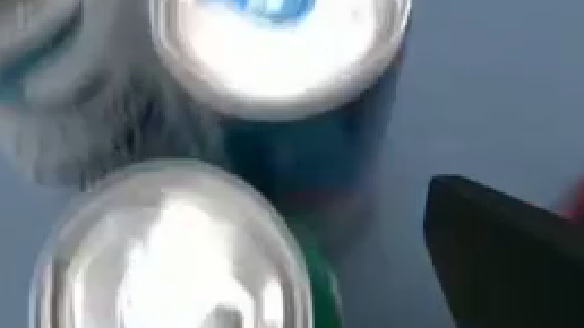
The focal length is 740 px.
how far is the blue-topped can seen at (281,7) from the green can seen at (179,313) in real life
~6.1 centimetres
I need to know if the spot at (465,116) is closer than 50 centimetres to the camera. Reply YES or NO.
YES
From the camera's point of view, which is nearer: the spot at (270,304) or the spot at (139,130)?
the spot at (270,304)
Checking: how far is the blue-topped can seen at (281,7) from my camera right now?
~14.3 centimetres
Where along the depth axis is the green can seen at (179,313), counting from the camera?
~13.6 centimetres
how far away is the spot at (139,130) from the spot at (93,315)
~7.0 centimetres
